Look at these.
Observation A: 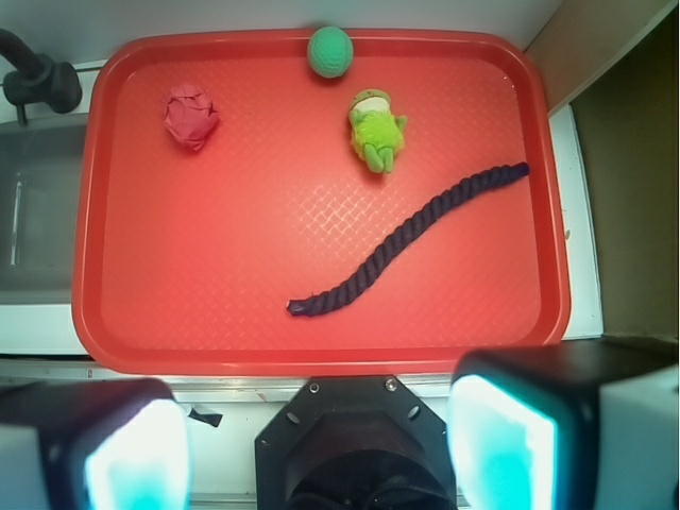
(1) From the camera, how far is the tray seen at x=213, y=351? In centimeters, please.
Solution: roughly 28.4cm
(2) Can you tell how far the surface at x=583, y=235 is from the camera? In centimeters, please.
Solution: roughly 30.9cm
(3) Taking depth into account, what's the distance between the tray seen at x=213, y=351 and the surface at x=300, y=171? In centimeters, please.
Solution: roughly 16.7cm
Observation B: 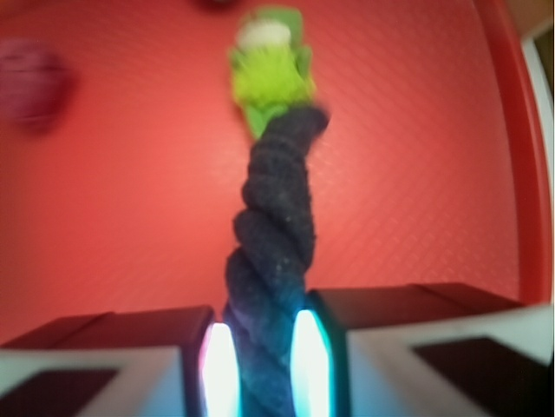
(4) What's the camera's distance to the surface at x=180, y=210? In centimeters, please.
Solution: roughly 17.1cm
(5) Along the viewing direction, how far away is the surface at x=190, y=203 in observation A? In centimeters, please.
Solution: roughly 29.7cm
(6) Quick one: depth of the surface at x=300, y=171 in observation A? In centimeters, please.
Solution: roughly 30.1cm
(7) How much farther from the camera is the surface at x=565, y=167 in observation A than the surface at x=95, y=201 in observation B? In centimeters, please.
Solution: 14.5cm
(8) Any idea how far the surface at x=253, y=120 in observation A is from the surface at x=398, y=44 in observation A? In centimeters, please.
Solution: roughly 14.9cm
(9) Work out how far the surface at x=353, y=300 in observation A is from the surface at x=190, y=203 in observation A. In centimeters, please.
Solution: roughly 16.0cm
